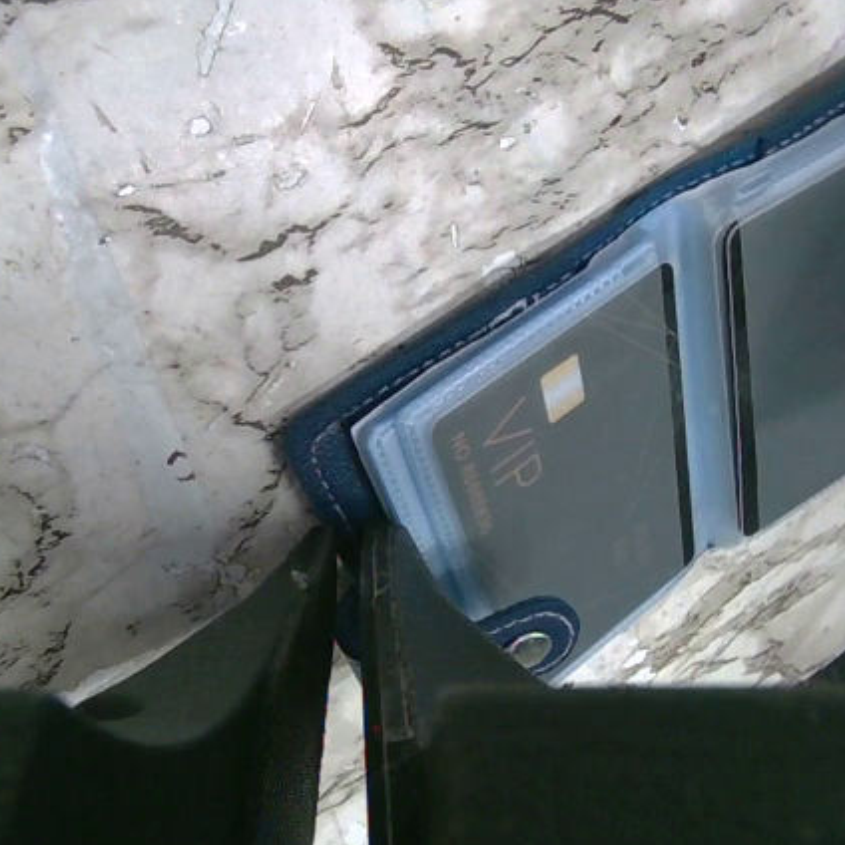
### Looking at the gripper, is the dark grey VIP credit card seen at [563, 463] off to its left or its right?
Looks like right.

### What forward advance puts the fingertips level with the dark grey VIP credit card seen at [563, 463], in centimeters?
Close to 1.8 cm.

